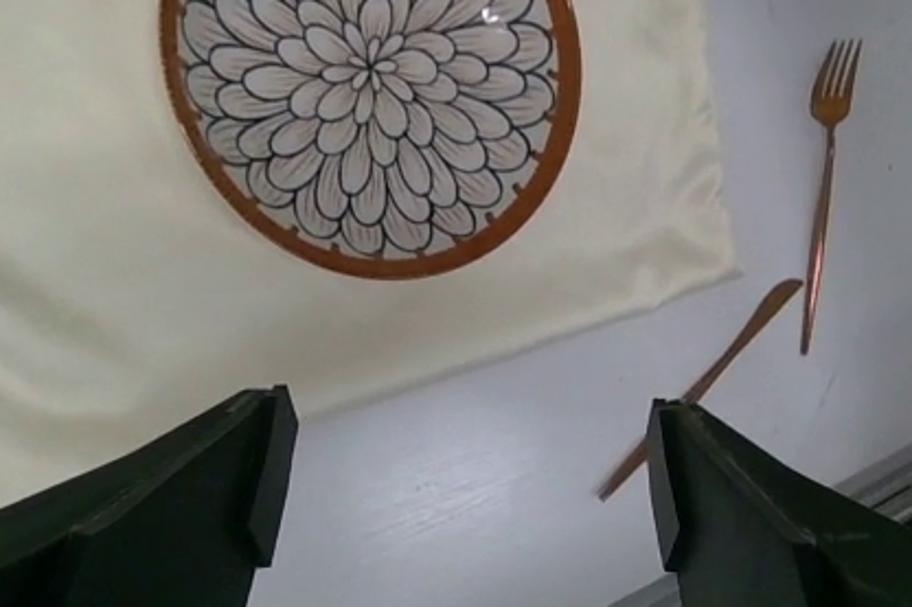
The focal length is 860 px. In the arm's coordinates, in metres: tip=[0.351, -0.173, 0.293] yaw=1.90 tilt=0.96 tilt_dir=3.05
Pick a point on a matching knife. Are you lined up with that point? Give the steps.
Matching knife: pixel (702, 384)
Going straight down, the gripper lands at: (178, 331)
Gap right in the picture ≈ 0.319 m
Gap up in the picture ≈ -0.039 m
Picture right, in the arm's axes = (cos(yaw), sin(yaw)) = (cos(1.90), sin(1.90)) = (-0.323, 0.946)
Picture up, in the arm's axes = (-sin(yaw), cos(yaw)) = (-0.946, -0.323)
Move = gap right × picture right + gap up × picture up = 0.319 × (-0.323, 0.946) + (-0.039) × (-0.946, -0.323) = (-0.066, 0.314) m
Target = tip + move = (0.351, -0.173) + (-0.066, 0.314) = (0.285, 0.141) m
Distance to move = √((-0.066)² + 0.314²) = 0.321 m
Lined up (within 0.02 m)? 0.321 ≥ 0.02, so no
